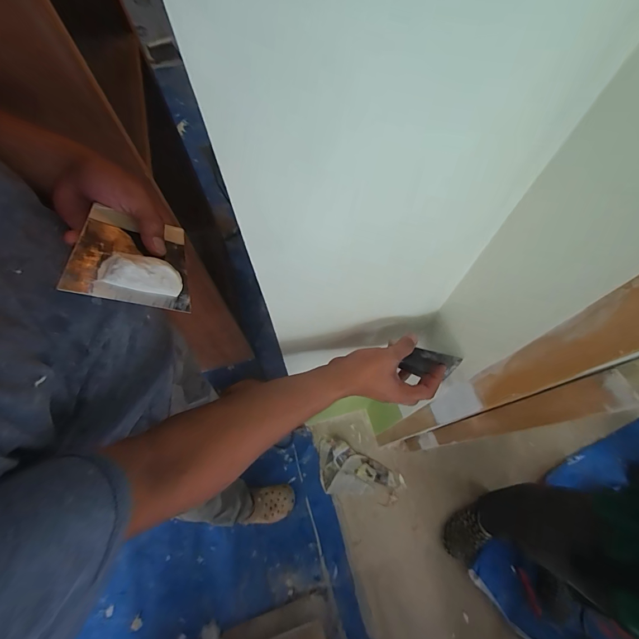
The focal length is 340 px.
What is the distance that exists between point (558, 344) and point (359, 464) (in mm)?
1073

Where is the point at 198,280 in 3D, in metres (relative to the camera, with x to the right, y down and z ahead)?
(-0.294, -0.096, 0.816)

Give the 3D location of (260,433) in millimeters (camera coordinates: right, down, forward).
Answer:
(-65, 125, 366)

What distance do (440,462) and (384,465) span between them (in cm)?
21.9

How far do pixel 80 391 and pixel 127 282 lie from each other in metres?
0.121

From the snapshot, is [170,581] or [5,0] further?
[170,581]

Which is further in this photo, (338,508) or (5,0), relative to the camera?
(338,508)

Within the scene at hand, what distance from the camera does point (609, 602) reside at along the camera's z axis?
0.485 meters

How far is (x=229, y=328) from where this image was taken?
1.099 metres

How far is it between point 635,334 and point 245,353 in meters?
1.220

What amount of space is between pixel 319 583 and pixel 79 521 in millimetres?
1133

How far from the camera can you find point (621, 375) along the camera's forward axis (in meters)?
0.357

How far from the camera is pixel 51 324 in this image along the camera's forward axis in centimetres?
28.1

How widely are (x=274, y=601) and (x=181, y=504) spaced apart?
103.2cm

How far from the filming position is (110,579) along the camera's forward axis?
109.9 centimetres

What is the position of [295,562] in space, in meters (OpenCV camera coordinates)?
(-0.080, 0.800, 1.105)

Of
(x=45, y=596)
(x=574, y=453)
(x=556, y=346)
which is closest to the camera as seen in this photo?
(x=45, y=596)

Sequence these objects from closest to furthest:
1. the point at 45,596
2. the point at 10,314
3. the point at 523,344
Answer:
the point at 45,596 → the point at 10,314 → the point at 523,344

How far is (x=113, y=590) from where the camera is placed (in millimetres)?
1089

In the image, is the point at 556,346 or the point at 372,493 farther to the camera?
the point at 372,493

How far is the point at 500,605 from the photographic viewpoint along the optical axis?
103.2 cm

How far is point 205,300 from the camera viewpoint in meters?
0.878

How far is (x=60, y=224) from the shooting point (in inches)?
12.69
